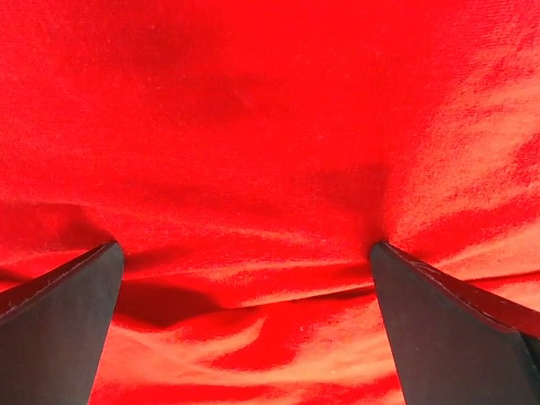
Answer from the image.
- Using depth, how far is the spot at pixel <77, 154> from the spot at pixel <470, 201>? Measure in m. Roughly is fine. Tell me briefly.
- Just about 0.11 m.
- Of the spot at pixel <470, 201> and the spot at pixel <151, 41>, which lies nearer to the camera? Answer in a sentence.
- That would be the spot at pixel <151, 41>.
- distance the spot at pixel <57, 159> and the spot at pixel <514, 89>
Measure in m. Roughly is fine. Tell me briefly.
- Just about 0.11 m.
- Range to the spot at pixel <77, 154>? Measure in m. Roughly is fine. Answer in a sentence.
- That's 0.11 m.
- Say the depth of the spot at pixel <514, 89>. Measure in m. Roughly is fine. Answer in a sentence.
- The spot at pixel <514, 89> sits about 0.10 m away.
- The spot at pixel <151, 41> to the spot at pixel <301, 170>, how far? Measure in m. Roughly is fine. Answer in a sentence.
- I get 0.05 m.
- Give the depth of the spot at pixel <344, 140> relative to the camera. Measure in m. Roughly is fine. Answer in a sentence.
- I'd say 0.11 m.
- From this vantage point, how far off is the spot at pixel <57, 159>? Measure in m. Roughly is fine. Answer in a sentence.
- Its depth is about 0.11 m.
